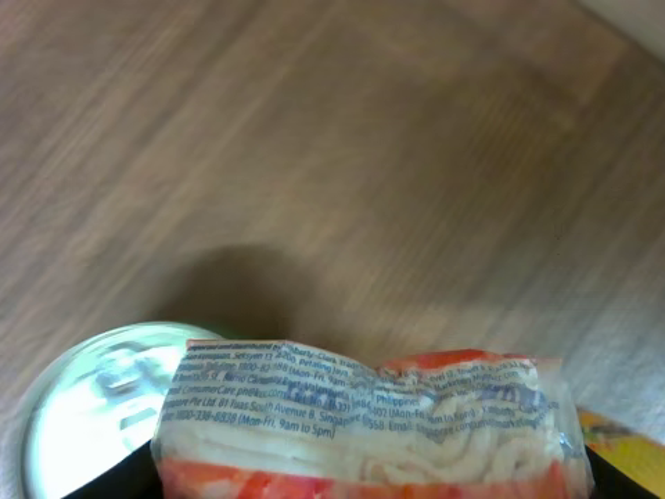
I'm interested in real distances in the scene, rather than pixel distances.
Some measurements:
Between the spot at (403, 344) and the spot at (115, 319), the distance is 4.2 inches.
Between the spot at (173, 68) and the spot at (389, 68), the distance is 3.3 inches.
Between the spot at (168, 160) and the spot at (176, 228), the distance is 1.0 inches.
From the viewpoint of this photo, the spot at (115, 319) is 6.7 inches away.
